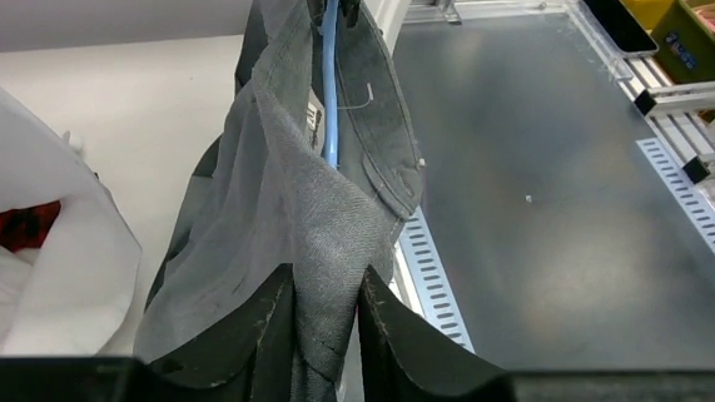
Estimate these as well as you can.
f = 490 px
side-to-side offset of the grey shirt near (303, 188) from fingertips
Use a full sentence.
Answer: For the fingers to line up with the grey shirt near (303, 188), the hand should shift 0.6 centimeters left.
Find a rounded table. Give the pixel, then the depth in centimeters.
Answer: This image doesn't seem to have a rounded table in it.
